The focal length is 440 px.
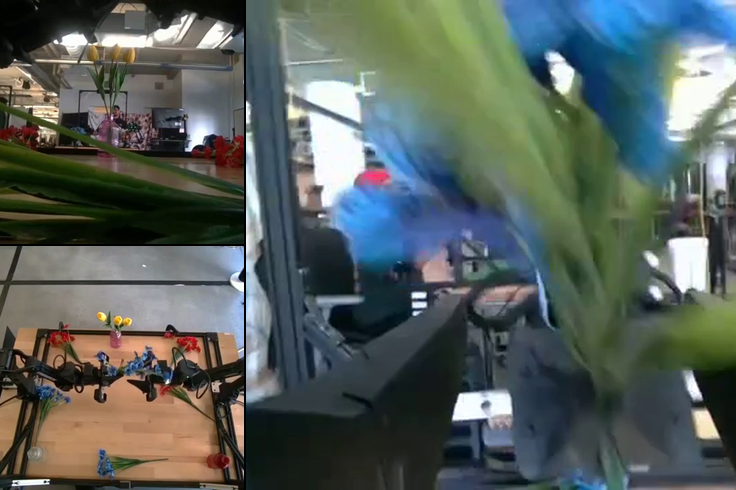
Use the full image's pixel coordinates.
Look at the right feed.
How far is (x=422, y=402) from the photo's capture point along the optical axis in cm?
7.8

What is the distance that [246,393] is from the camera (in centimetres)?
305.8

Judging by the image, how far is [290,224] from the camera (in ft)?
1.917

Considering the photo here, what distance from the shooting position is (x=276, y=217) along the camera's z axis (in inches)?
22.82

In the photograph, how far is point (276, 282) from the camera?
0.581 metres

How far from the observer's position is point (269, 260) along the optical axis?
57.9cm

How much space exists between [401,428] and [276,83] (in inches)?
24.31

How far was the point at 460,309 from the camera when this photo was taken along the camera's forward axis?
0.326 feet

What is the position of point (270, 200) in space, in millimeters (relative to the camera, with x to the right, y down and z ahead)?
(-277, -56, 578)

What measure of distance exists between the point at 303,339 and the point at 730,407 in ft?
1.939

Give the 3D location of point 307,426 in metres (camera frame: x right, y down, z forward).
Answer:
(-0.019, 0.019, 0.048)

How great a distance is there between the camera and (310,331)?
591 mm

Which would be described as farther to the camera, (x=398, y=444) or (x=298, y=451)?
(x=398, y=444)

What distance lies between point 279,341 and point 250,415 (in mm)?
608

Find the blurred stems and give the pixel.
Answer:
(588,313)
